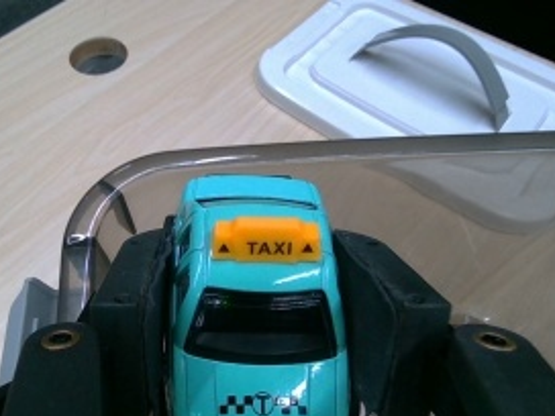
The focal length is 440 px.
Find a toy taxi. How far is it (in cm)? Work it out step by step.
Location: (256, 345)
Endpoints: (172, 322), (343, 322)
Size in the image = 343 - 172 = 171 px
Physical size ≈ 3.3 cm
Depth = focal length × physical size / size in the image = 440 × 3.3 / 171 = 8.5 cm
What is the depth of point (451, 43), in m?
0.32
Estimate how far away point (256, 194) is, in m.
0.10
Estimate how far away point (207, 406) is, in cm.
8.2
